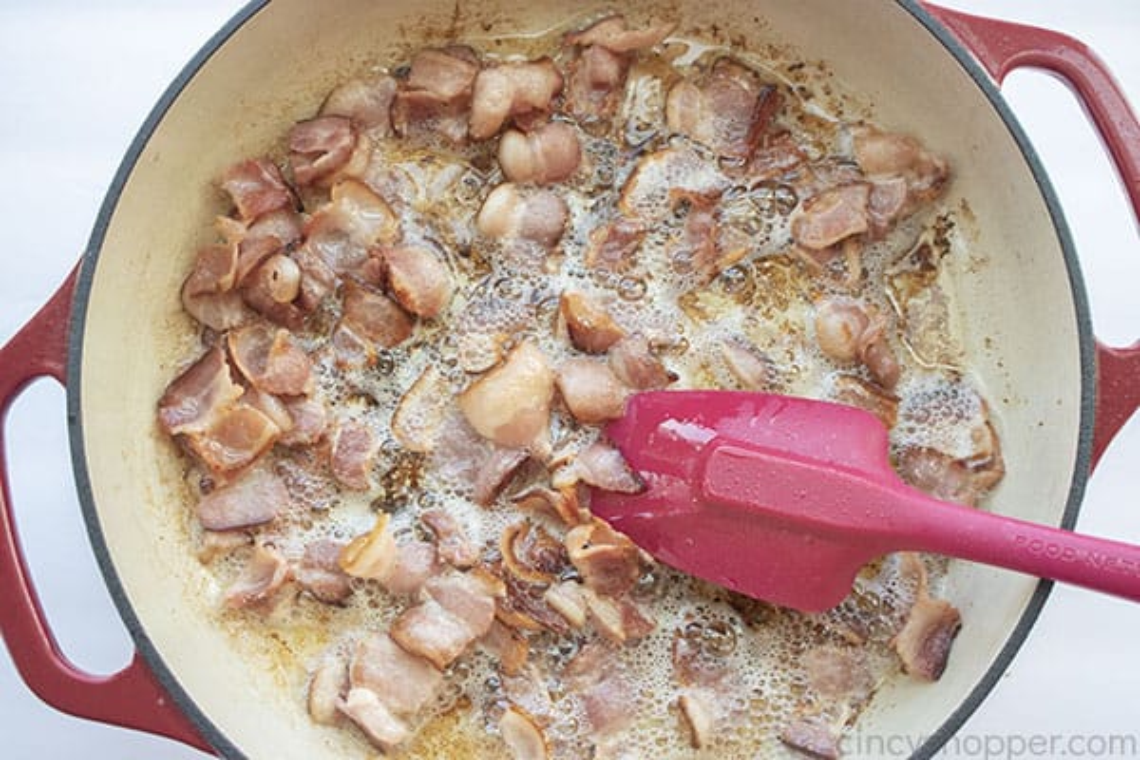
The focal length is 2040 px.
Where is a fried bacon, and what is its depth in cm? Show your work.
Pixel: (512, 94)
Edge pixels: (468, 126), (557, 67)
Size in pixels = √((557 - 468)² + (126 - 67)²) = 107 px
Actual size ≈ 3.0 cm
Depth = focal length × actual size / size in pixels = 2040 × 3.0 / 107 = 57.2 cm
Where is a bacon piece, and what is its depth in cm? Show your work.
Pixel: (926, 629)
Edge pixels: (916, 555), (928, 679)
Size in pixels = √((928 - 916)² + (679 - 555)²) = 125 px
Actual size ≈ 3.4 cm
Depth = focal length × actual size / size in pixels = 2040 × 3.4 / 125 = 55.5 cm
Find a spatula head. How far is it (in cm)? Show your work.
Pixel: (728, 529)
Edge pixels: (610, 437), (876, 548)
Size in pixels = √((876 - 610)² + (548 - 437)²) = 288 px
Actual size ≈ 7.7 cm
Depth = focal length × actual size / size in pixels = 2040 × 7.7 / 288 = 54.5 cm
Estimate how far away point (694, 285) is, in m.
0.581
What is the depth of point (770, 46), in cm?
59.5
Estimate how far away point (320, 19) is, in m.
0.571
